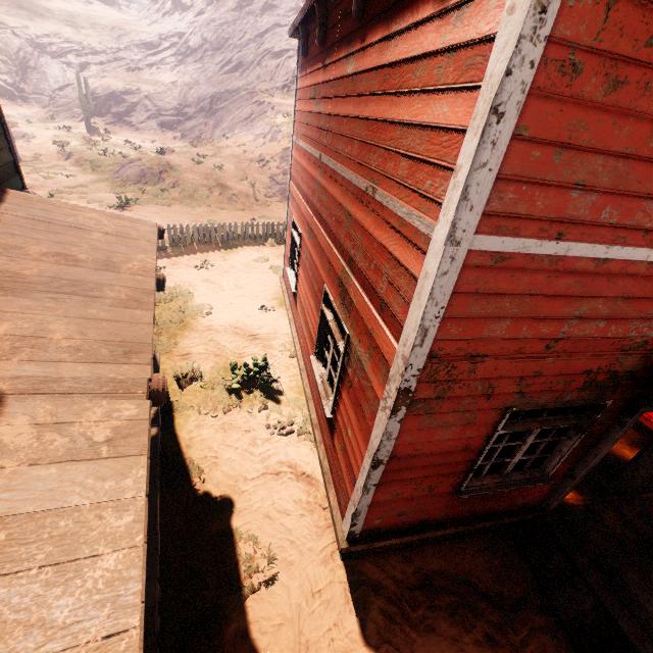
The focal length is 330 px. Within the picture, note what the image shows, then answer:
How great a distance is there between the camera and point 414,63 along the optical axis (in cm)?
254

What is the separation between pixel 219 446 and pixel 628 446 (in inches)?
314

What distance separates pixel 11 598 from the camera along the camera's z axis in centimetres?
130

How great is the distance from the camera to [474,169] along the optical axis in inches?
74.8

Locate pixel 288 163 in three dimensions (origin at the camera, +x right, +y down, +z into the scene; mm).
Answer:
(-2672, -11363, 22797)

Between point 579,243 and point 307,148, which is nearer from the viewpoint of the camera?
point 579,243

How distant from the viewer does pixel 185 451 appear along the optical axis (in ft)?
19.8

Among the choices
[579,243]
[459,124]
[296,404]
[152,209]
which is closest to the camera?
[459,124]

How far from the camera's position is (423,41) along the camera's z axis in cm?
240

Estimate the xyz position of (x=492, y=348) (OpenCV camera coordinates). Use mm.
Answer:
(1437, 190, 2830)

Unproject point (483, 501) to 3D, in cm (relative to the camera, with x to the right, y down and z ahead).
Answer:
(216, 242, 451)

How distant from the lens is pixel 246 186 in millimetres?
20672

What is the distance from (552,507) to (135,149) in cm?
3656

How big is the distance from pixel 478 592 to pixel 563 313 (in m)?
4.50

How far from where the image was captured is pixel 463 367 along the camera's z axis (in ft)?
9.39

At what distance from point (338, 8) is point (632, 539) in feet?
28.6

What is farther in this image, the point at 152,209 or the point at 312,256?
the point at 152,209

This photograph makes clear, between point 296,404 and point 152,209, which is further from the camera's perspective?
point 152,209

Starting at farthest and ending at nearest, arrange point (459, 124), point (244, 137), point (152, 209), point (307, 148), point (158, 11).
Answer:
point (158, 11) > point (244, 137) > point (152, 209) > point (307, 148) > point (459, 124)

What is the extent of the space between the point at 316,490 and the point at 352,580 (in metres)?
1.42

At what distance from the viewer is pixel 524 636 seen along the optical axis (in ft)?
14.5

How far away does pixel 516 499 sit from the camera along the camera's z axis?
15.6ft

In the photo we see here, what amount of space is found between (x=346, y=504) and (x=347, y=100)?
520cm
